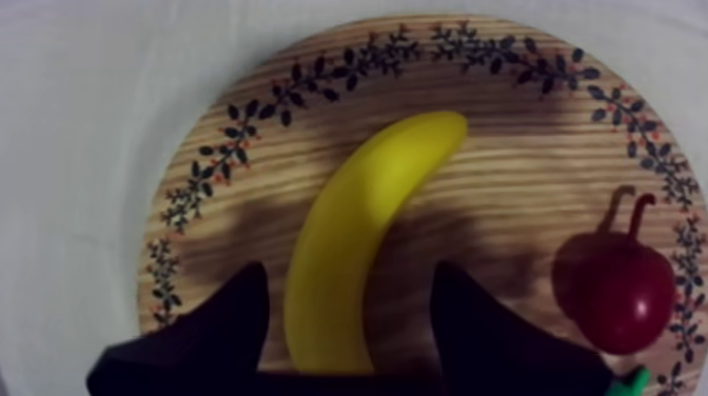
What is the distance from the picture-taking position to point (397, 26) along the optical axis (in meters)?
0.165

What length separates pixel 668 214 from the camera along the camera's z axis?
0.152 meters

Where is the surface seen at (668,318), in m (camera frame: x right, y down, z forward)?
(0.123, 0.048, 0.128)

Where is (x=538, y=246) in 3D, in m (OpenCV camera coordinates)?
(0.077, 0.021, 0.170)

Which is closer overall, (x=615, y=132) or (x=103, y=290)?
(x=615, y=132)

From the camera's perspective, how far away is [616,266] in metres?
0.133

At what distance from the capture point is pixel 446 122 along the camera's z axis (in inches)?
6.07

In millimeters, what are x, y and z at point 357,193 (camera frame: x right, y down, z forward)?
(-3, -2, 147)

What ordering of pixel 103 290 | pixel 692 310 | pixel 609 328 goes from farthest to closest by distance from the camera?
1. pixel 103 290
2. pixel 692 310
3. pixel 609 328

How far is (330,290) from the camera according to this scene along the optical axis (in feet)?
0.494

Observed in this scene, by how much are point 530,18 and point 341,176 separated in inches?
4.58

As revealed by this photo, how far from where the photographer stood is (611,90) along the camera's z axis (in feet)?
0.501

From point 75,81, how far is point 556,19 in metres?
0.279

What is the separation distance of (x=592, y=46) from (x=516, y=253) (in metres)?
0.105

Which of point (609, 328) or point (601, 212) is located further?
point (601, 212)

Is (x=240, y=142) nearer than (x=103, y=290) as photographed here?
Yes

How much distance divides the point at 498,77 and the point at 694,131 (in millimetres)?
113

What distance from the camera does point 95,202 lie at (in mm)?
207

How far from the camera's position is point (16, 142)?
8.54 inches

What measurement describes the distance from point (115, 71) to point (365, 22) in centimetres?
15.1

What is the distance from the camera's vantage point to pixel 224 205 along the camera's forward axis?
18.4 centimetres

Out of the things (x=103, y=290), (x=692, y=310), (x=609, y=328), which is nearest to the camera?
(x=609, y=328)

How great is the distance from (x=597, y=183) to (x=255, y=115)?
0.156m
